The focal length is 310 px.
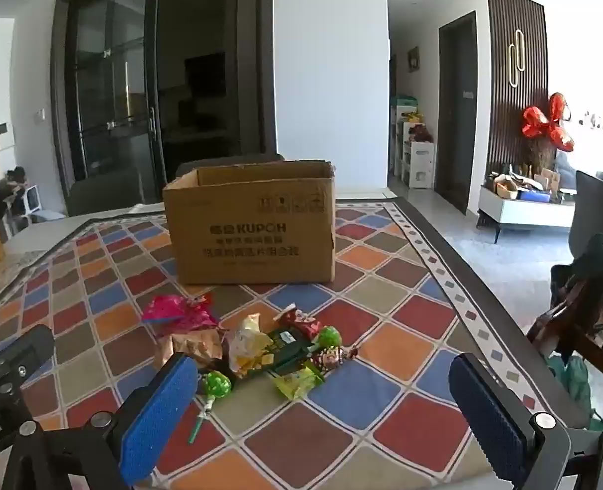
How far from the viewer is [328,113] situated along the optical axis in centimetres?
149.7

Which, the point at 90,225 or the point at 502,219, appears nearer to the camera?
the point at 90,225

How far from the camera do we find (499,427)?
59 mm

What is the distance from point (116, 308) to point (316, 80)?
1434mm

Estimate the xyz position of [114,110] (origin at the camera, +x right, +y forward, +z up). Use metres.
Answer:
(-1.224, 1.583, 0.885)

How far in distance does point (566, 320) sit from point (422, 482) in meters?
0.47

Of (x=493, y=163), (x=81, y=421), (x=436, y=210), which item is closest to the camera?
(x=81, y=421)

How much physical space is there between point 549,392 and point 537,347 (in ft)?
0.63

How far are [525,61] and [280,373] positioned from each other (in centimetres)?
301.8

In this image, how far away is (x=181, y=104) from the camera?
196.5cm

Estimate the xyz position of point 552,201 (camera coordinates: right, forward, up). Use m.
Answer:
(2.137, 1.969, 0.415)

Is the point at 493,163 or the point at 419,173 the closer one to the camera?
the point at 493,163

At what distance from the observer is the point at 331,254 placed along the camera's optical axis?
0.41 m

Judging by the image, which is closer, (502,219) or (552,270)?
(552,270)

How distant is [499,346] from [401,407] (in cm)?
15.1

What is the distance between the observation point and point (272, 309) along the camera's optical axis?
15.30 inches

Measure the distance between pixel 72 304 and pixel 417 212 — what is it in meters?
0.74

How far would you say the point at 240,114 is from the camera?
5.578ft

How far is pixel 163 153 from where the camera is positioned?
5.640 ft

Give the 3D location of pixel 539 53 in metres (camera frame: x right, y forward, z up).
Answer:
(2.075, 1.718, 1.787)

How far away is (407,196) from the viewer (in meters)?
3.37

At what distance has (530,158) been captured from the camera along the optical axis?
2.15 m

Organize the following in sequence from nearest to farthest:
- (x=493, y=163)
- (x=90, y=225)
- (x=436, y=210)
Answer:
1. (x=90, y=225)
2. (x=493, y=163)
3. (x=436, y=210)
